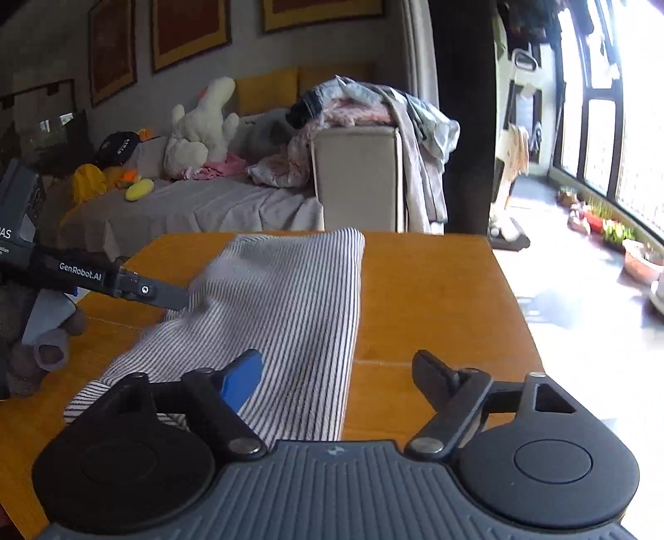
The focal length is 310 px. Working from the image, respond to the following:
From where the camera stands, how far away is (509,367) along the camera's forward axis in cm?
21.8

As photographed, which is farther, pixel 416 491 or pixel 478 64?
pixel 478 64

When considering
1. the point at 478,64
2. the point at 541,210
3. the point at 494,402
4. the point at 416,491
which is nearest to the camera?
the point at 416,491

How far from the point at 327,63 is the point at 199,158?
2.717 ft

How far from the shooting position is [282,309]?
24.6cm

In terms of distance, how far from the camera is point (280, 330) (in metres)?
0.229

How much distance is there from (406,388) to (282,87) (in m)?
1.631

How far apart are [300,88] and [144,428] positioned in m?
1.686

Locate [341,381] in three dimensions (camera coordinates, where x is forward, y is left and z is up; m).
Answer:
(0.186, -0.004, -0.061)

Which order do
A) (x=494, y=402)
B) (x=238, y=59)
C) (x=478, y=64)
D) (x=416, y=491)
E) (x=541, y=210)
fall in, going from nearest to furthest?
(x=416, y=491)
(x=494, y=402)
(x=478, y=64)
(x=238, y=59)
(x=541, y=210)

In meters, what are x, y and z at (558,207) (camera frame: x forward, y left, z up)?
(2.205, -2.014, 0.676)

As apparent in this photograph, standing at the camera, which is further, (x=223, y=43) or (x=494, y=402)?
(x=223, y=43)

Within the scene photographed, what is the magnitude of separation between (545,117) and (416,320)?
13.189 feet

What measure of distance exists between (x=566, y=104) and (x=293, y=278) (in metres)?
4.040

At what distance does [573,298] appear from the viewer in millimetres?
1122

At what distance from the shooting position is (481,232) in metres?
1.324

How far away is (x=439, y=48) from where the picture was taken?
901mm

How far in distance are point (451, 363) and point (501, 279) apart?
0.157 meters

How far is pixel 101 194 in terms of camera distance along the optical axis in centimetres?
151.1

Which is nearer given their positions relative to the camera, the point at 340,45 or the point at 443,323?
the point at 443,323

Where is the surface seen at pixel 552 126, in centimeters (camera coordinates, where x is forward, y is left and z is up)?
(272.8, -264.1, 191.0)

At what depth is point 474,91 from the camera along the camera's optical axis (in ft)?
3.226

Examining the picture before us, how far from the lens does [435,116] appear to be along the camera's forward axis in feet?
2.918
